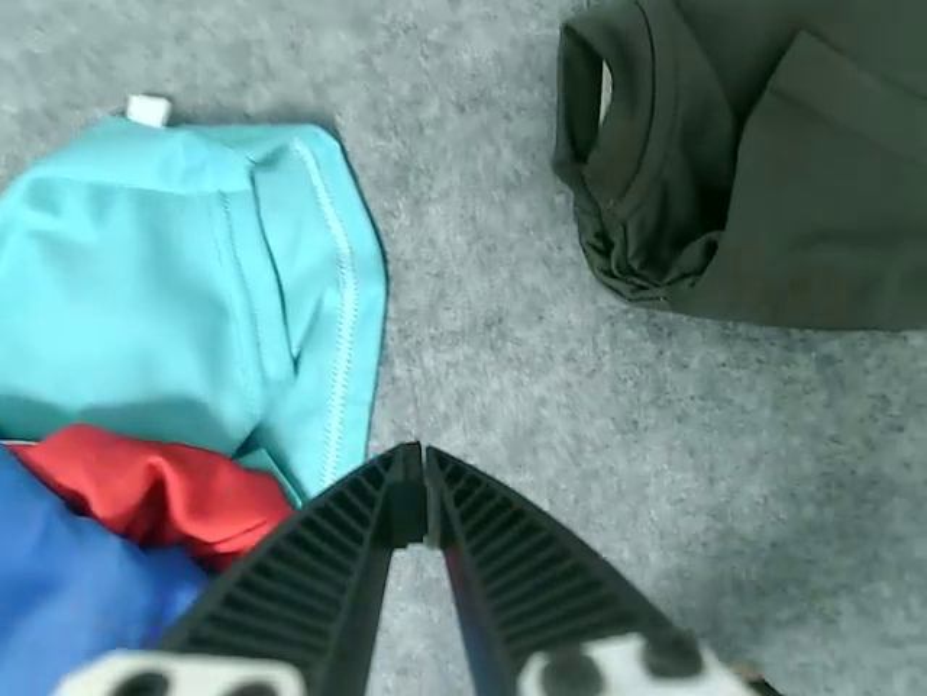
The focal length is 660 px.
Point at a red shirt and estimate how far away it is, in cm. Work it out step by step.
Pixel: (152, 495)
Endpoints: (128, 540), (162, 443)
Span in the image = √((162 - 128)² + (540 - 443)²) = 103 px
Real span ≈ 3.0 cm
Depth = focal length × real span / span in the image = 660 × 3.0 / 103 = 19.2 cm
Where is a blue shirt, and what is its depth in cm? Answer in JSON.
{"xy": [73, 595], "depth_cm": 19.1}
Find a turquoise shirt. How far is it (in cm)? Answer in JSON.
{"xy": [190, 290], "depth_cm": 21.2}
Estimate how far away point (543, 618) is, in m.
0.084
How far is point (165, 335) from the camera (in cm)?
21.2
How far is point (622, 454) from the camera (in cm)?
24.1
